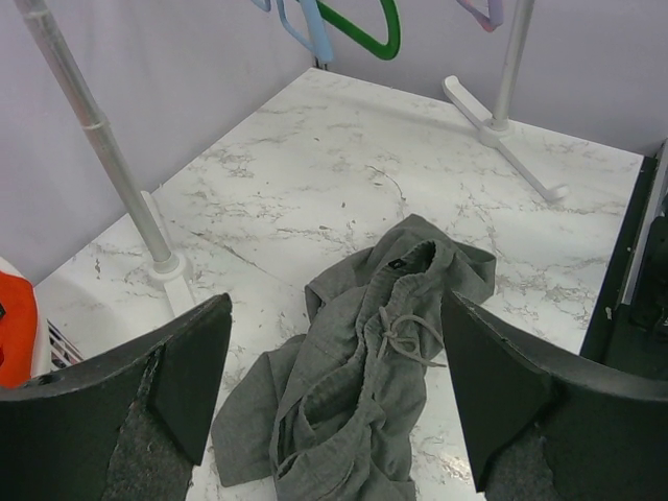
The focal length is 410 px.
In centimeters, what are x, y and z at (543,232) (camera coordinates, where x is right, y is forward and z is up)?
(30.0, 60.1, 2.9)

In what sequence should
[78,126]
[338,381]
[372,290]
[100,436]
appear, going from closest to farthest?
1. [100,436]
2. [338,381]
3. [372,290]
4. [78,126]

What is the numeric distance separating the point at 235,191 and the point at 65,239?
0.275 m

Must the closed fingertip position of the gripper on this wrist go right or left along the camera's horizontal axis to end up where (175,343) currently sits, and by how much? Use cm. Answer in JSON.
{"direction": "left", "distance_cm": 3.9}

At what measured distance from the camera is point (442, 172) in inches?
27.44

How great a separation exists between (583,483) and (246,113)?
0.895 m

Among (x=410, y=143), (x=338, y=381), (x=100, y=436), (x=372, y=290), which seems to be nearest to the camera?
(x=100, y=436)

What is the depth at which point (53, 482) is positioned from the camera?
6.2cm

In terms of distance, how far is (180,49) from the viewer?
2.227 ft

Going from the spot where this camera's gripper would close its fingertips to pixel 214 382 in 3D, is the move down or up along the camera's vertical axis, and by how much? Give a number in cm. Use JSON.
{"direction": "down", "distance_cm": 2.3}

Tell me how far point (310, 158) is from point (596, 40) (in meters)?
0.511

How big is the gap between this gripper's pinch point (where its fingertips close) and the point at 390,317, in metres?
0.324

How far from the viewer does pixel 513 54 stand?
0.604 metres

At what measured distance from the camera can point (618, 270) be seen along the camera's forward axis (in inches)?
21.79

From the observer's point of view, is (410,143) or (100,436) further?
(410,143)

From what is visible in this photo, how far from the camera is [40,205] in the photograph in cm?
58.7

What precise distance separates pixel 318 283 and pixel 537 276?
11.81 inches

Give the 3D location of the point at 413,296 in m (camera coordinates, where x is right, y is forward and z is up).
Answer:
(0.090, 0.501, -0.055)

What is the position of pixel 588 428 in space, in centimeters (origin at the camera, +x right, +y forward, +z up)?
(3.7, 6.1, -2.7)

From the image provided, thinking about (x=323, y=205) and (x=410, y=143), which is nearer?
(x=323, y=205)

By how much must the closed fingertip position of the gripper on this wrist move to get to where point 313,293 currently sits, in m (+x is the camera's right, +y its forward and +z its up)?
(-0.030, 0.339, -0.031)

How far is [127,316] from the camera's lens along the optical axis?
0.568m

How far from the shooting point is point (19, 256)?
23.21 inches

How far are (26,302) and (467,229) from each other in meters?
0.546

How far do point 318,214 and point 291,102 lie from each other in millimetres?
344

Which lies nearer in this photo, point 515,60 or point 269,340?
point 269,340

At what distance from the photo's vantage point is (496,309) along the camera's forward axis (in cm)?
52.9
